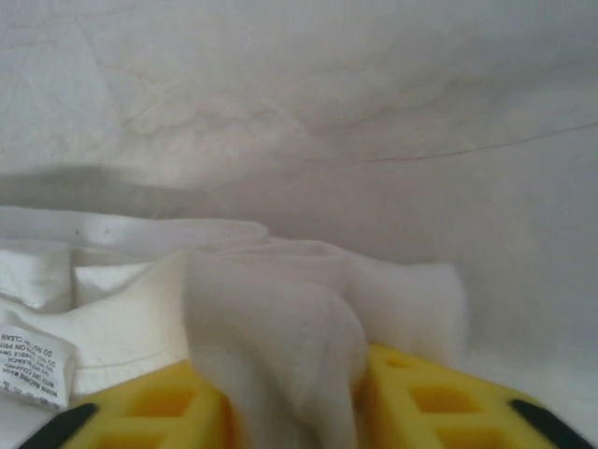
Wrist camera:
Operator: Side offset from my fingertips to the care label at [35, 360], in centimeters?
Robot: Left: 8.2 centimeters
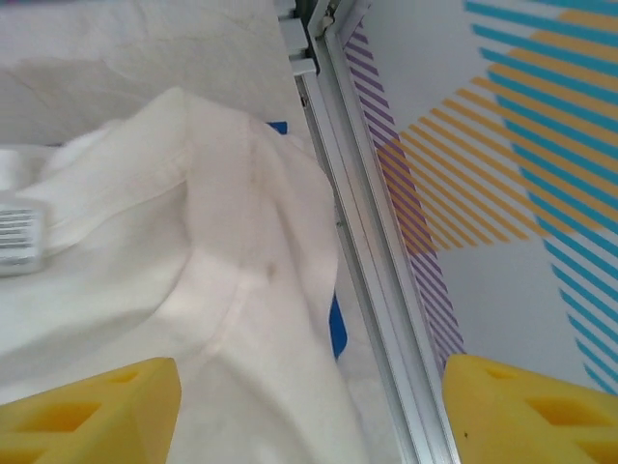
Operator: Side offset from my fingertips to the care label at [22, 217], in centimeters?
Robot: Left: 10.1 centimeters
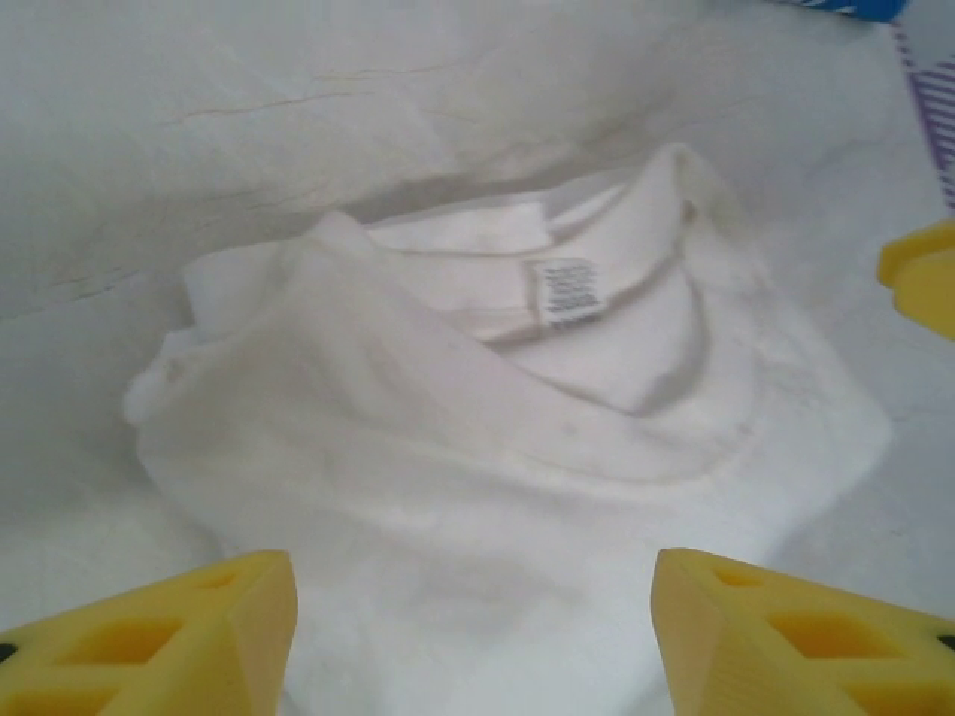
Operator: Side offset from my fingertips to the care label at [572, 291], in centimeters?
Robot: Right: 3.4 centimeters
